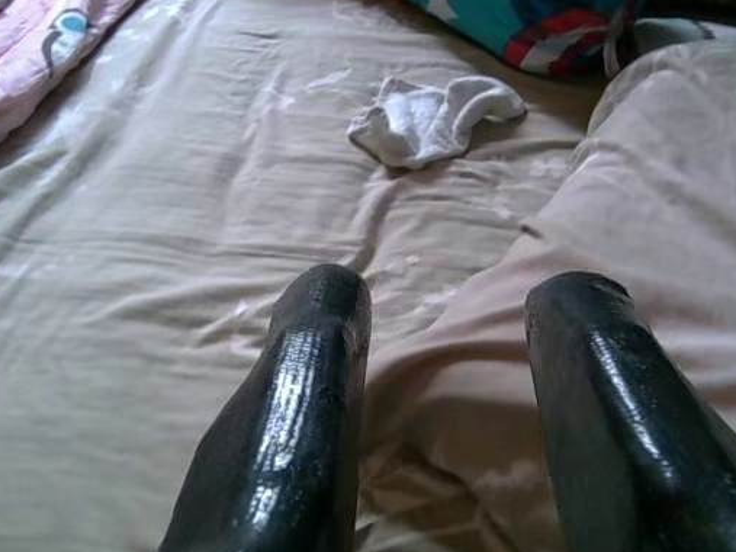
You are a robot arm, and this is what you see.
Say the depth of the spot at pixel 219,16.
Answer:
85.1 centimeters
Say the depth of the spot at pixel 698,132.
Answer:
48.9 centimeters
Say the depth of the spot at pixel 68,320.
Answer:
48.3 centimeters
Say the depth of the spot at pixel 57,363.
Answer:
45.5 centimeters
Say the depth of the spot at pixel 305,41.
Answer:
80.5 centimeters
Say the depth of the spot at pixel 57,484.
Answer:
39.3 centimeters
